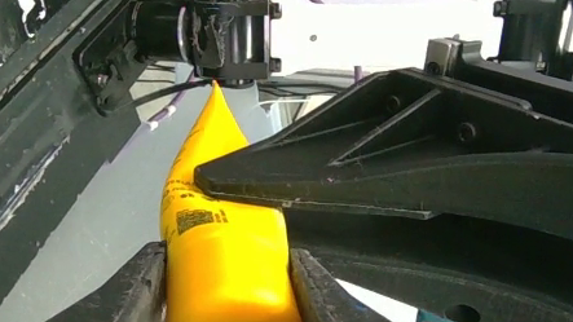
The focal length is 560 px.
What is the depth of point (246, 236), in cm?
13.4
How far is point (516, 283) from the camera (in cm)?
14.9
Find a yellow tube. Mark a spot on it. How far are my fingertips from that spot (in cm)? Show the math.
Where the fingertips would meet: at (226, 250), depth ≈ 14.9 cm
Yellow tube: at (232, 313), depth ≈ 11.3 cm
Ahead = object depth - fingertip depth = 11.3 - 14.9 = -3.6 cm
Right of the fingertips ≈ 0.2 cm
Down from the fingertips ≈ 0.8 cm
Distance = √(ahead² + right² + down²) = √((-3.6)² + 0.2² + 0.8²) = 3.7 cm
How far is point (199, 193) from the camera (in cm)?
16.0
